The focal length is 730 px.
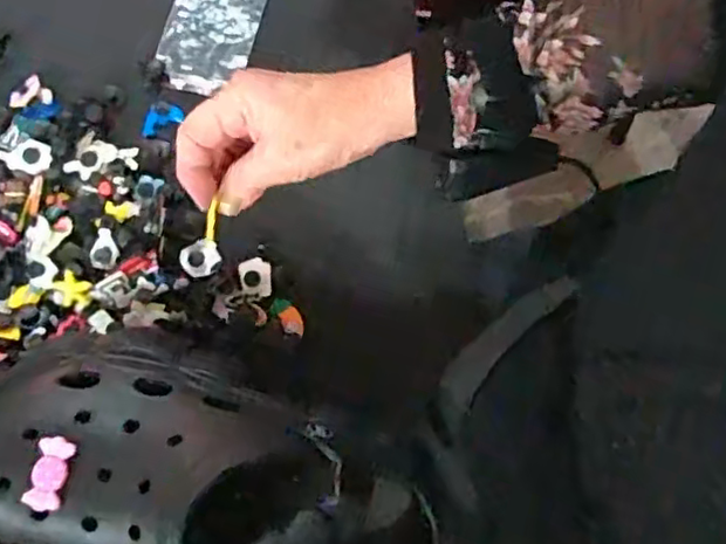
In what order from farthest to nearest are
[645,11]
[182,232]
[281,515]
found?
[182,232] → [281,515] → [645,11]

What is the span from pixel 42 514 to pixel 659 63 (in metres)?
0.39

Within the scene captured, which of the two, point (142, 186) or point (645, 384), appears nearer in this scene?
point (645, 384)

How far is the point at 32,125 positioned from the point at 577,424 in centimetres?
41.9

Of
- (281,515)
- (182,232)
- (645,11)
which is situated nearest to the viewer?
(645,11)

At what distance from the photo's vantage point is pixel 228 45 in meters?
0.56

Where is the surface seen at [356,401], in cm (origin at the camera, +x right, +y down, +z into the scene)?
(-0.4, 7.5, 44.3)

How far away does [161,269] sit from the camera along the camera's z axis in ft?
1.62

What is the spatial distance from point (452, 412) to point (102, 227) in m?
0.26

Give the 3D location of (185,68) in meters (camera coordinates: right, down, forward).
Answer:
(-0.138, -0.160, 0.556)

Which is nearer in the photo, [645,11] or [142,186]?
[645,11]

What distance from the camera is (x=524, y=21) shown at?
0.37 metres

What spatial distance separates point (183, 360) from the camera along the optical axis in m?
0.44

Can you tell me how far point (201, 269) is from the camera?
20.04 inches

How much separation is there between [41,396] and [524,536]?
0.884 ft

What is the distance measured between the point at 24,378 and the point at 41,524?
0.08 meters

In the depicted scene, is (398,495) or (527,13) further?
(398,495)

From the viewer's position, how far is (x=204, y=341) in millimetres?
490

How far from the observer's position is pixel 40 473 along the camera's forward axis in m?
0.39

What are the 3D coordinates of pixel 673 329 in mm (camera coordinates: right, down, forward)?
(167, 29, 401)

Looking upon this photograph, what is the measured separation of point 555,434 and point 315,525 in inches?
5.42

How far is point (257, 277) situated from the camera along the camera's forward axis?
0.51 m

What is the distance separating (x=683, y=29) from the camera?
0.35 meters
